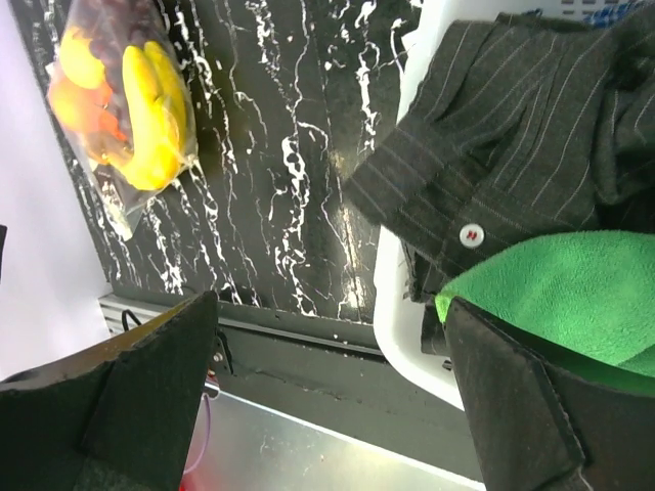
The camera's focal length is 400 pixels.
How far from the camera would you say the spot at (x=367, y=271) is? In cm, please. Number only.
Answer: 40.4
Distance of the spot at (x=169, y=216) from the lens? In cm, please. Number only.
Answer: 57.7
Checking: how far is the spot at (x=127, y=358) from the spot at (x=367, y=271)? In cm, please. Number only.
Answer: 32.9
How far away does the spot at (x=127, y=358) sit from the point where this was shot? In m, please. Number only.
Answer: 0.086
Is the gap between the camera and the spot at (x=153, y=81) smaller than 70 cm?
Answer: Yep
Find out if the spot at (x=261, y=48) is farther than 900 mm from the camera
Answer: Nope
